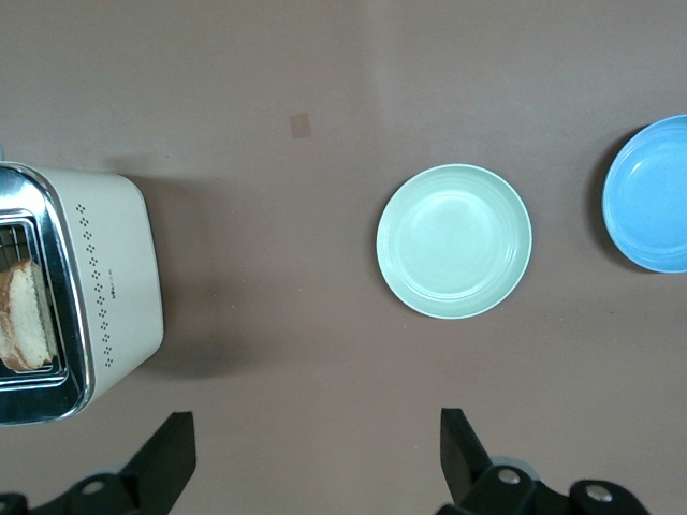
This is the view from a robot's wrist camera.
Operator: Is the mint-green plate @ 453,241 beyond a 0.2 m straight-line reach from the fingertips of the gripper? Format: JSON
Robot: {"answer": true}
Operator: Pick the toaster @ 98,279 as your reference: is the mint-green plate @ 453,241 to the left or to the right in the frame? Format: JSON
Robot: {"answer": "right"}
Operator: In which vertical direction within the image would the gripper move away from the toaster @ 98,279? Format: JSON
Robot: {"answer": "down"}
